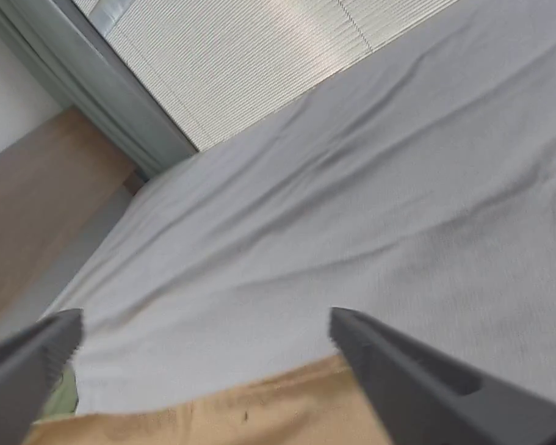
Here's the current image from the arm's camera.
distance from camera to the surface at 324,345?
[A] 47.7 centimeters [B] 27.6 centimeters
[B]
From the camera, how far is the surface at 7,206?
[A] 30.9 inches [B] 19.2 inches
[A]
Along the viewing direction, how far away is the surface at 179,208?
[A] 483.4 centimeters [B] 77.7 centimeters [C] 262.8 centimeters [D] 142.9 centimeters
[B]
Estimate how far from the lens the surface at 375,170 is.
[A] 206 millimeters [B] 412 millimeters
[B]
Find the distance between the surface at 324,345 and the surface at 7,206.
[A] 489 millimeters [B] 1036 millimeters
[B]
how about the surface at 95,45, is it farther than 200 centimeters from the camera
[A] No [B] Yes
[A]
